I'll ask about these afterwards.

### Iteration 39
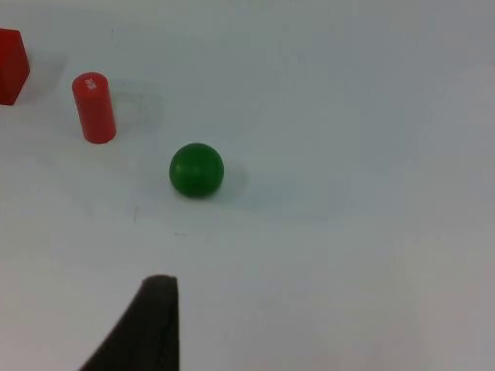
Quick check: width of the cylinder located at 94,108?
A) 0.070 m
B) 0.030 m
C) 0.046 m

B


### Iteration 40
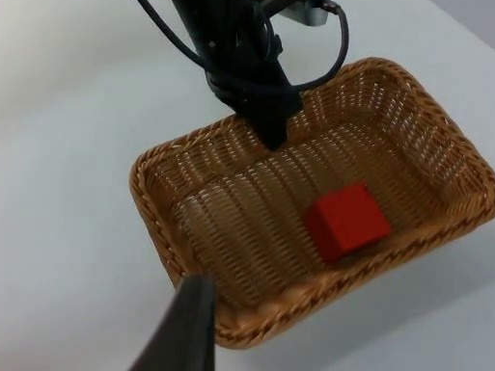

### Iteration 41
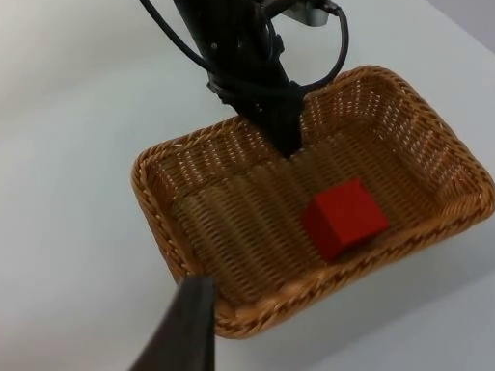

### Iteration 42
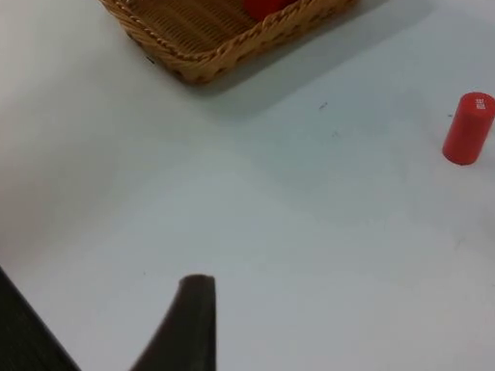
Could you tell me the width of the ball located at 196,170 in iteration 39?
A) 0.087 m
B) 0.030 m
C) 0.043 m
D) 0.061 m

C

